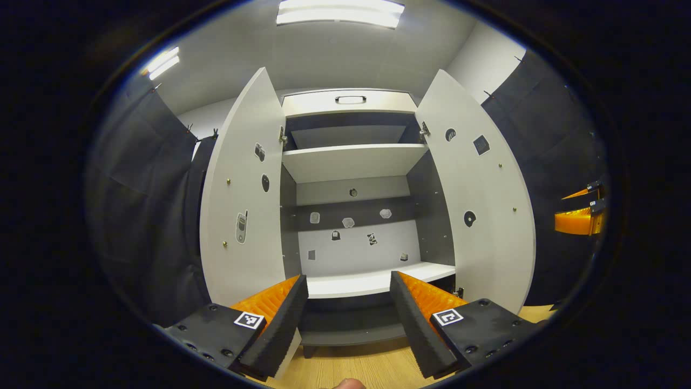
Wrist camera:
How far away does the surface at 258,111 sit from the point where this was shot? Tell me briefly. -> Roughly 9.9 centimetres from the viewpoint.
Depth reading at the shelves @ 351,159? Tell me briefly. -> Maybe 18.1 centimetres.
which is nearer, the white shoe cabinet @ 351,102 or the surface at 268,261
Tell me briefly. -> It's the surface at 268,261.
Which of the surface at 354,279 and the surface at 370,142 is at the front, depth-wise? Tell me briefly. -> It's the surface at 354,279.
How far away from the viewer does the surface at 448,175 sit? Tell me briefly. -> Looks like 13.0 centimetres.
